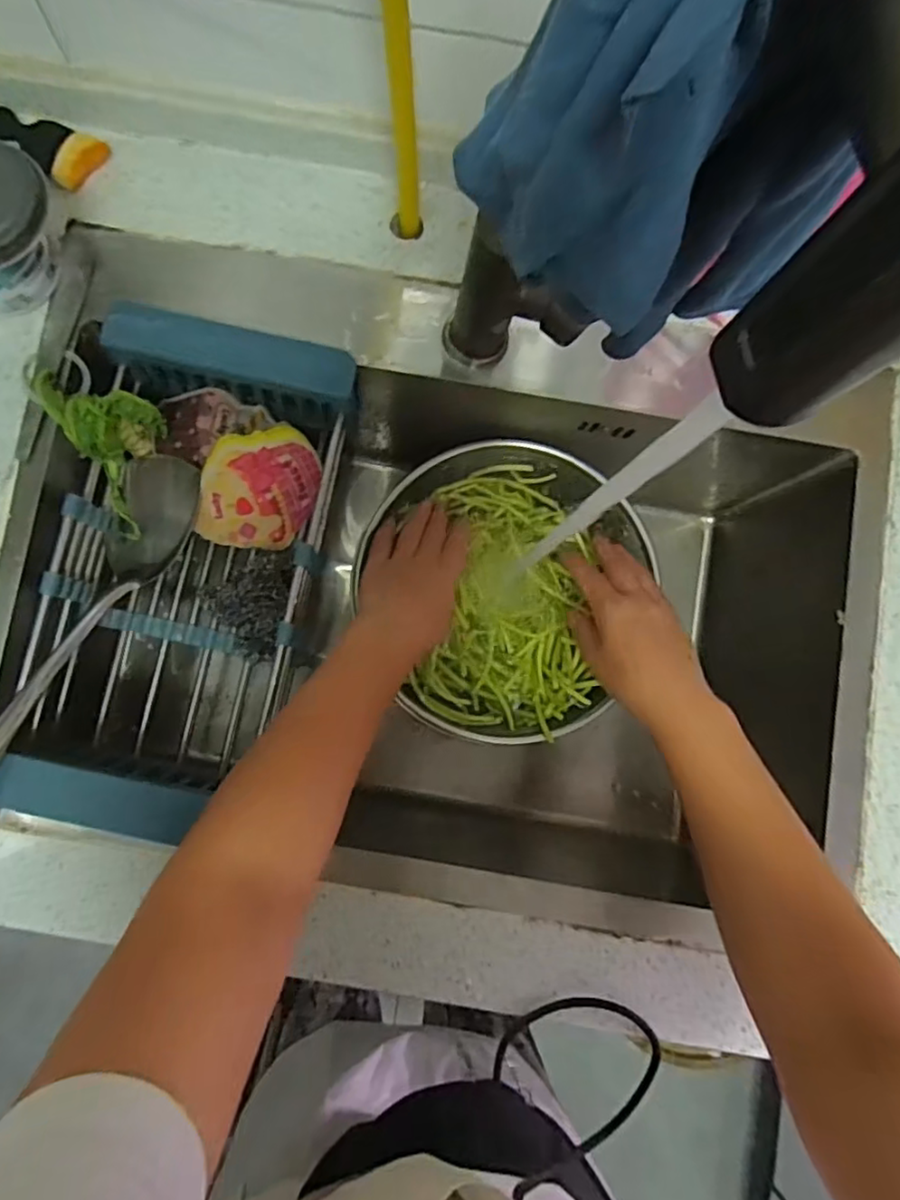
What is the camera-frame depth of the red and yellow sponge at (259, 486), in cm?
50.7
